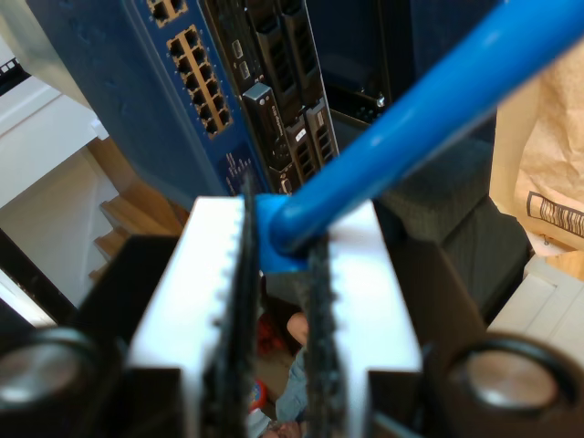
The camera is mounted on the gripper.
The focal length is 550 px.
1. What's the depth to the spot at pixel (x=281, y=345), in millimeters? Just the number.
3869
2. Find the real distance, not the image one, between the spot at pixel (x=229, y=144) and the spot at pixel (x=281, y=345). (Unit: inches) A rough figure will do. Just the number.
139
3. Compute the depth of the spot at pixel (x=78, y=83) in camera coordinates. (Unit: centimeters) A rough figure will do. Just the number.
57
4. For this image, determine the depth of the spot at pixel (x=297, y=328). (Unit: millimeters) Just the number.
2990
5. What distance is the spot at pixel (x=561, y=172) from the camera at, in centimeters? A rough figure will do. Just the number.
49
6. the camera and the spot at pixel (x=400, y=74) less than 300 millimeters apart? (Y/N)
N.
